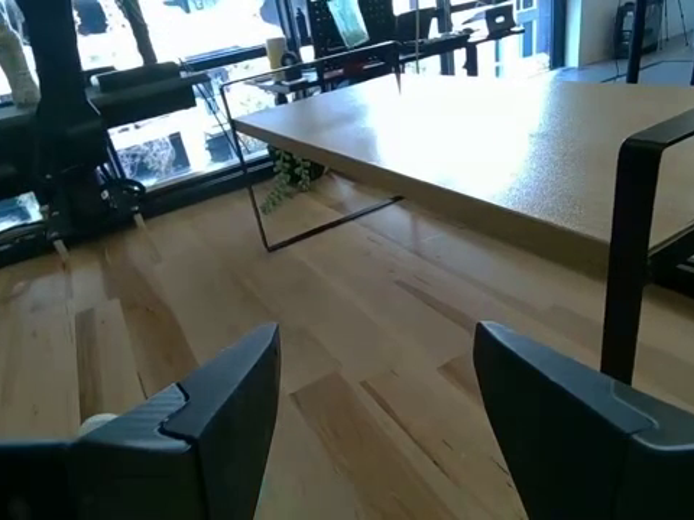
Subtracting the depth of the surface at (246, 369) from that of the surface at (411, 155) gives 18 centimetres.
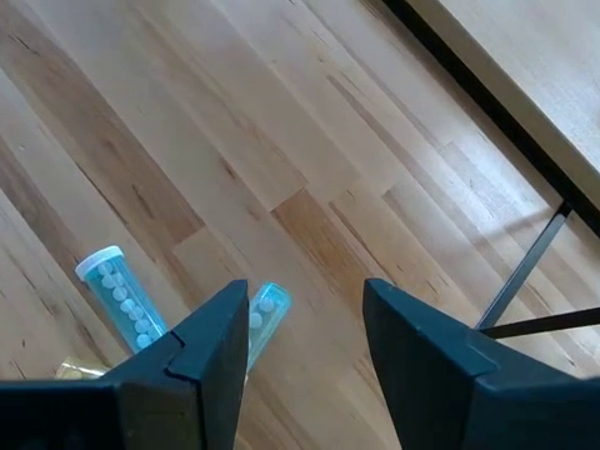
Subtracting the depth of the surface at (591, 169) from that of the surface at (259, 253) gives 7 centimetres.
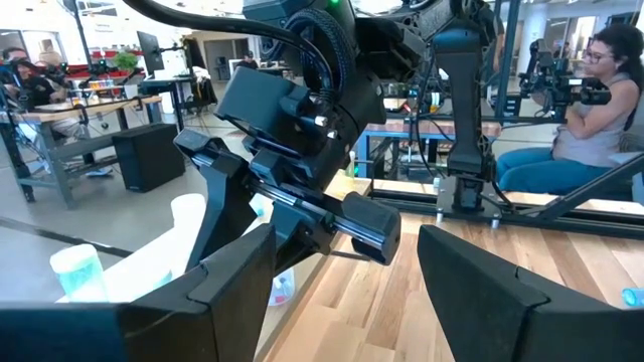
Subtracting the depth of the surface at (490, 294) from that of the surface at (66, 266) gives 16 centimetres.
